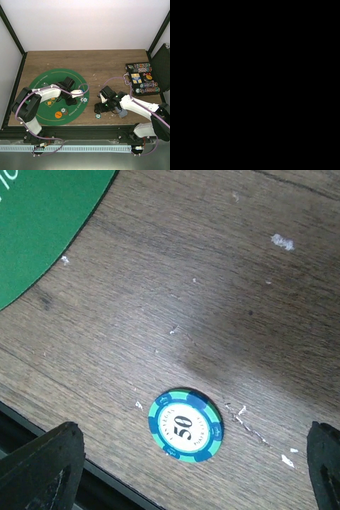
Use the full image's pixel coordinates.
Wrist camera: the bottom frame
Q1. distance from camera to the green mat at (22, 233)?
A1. 15.2 cm

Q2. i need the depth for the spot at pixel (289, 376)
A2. 11.4 cm

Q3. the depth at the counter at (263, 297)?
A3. 11.1 cm

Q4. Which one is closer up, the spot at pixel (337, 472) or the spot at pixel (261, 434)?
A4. the spot at pixel (337, 472)

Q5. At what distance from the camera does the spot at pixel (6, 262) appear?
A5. 16.2 cm

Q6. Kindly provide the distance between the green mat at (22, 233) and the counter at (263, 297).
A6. 12.9 cm

